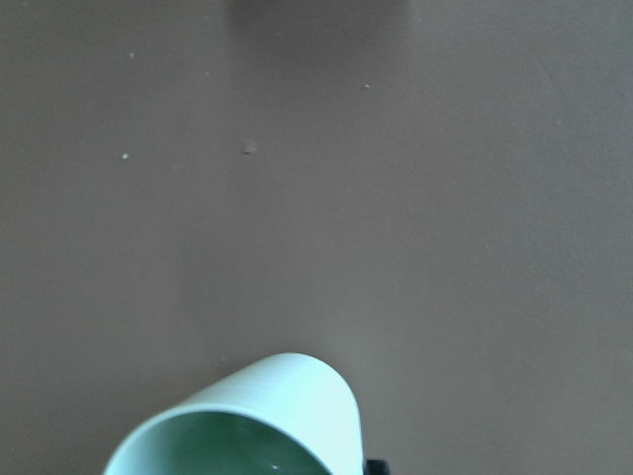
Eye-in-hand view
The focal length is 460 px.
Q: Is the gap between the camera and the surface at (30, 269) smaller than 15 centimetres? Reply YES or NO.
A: NO
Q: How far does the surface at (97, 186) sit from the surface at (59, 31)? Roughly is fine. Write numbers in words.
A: Seven centimetres
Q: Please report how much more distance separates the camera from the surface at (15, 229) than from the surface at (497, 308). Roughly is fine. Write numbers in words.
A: Three centimetres
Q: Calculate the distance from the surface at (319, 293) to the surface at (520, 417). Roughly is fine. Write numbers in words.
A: Ten centimetres
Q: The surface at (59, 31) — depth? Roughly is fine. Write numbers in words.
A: Twenty-one centimetres
